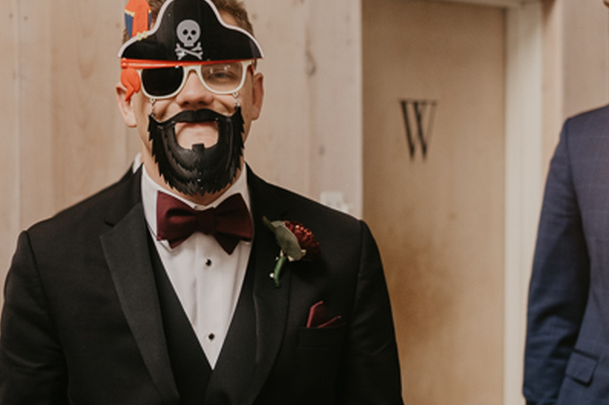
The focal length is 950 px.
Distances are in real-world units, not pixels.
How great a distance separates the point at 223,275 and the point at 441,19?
1.77m

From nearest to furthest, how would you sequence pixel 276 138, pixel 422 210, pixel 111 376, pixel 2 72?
pixel 111 376
pixel 2 72
pixel 276 138
pixel 422 210

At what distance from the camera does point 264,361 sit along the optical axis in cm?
141

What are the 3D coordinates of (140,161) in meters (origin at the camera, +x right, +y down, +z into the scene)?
(-0.28, -0.07, 1.59)

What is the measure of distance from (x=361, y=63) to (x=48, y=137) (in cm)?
105

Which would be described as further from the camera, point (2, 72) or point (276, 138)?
point (276, 138)

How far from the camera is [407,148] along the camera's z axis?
2.96 meters

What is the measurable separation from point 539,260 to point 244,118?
2.87 feet

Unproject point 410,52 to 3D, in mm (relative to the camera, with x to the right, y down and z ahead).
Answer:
(317, -454, 2973)

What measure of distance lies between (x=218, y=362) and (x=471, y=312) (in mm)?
1900

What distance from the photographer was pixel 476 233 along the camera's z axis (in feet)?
10.5

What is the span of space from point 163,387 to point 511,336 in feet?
6.99

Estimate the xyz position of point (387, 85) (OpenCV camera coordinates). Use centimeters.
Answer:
(24, -35, 290)

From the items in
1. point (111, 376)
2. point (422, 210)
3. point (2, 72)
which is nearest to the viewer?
point (111, 376)

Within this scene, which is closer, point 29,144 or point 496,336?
point 29,144

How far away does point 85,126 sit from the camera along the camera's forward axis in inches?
80.9

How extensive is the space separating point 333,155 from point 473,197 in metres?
0.79

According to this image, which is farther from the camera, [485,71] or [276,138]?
[485,71]

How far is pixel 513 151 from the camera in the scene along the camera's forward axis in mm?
3320

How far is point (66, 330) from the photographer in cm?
142

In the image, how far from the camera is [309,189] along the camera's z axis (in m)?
2.49

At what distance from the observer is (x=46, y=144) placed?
1.99m

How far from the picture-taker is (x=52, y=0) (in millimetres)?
1998
